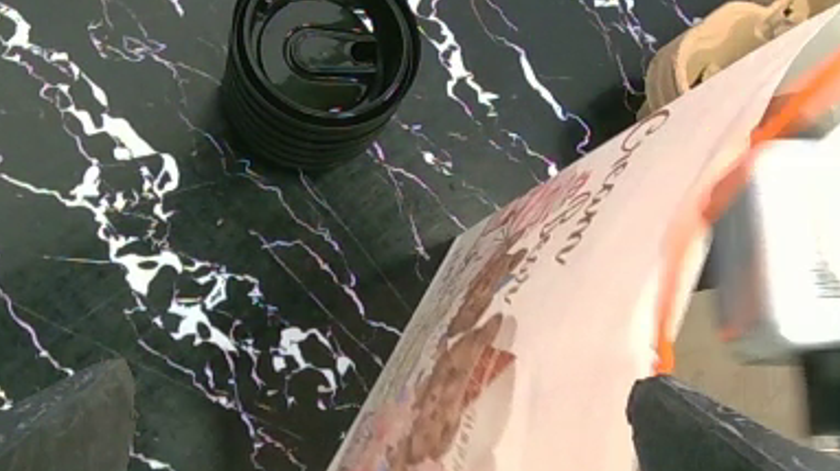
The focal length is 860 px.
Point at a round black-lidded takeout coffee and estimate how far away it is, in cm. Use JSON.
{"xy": [323, 36], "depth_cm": 41.8}
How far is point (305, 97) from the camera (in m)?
0.413
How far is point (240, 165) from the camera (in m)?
0.456
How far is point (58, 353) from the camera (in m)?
0.406
